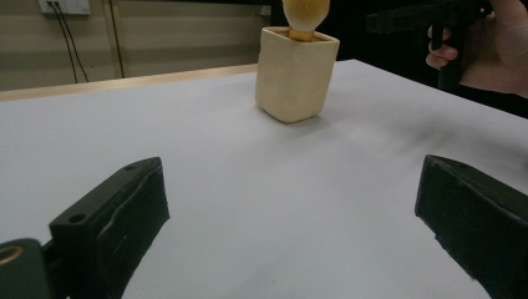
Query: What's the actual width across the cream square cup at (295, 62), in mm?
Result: ~96 mm
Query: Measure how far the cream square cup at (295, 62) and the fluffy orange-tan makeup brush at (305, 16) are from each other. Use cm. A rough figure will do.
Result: ~5 cm
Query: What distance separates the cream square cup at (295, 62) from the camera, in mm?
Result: ~316 mm
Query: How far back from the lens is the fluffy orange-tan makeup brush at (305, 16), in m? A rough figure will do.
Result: ~0.28 m
